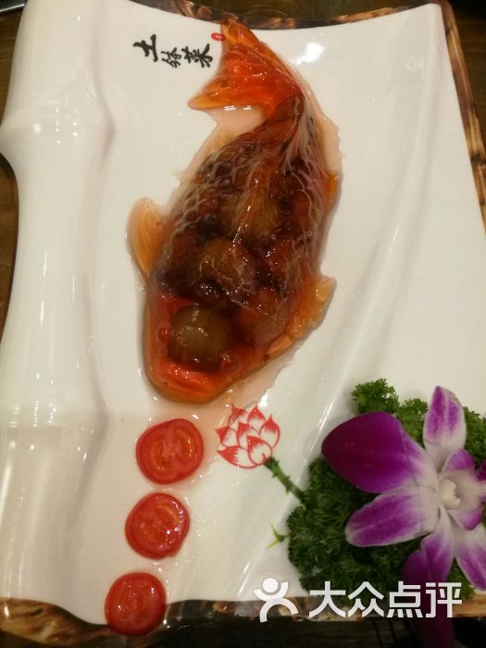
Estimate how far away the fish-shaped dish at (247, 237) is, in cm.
24.2
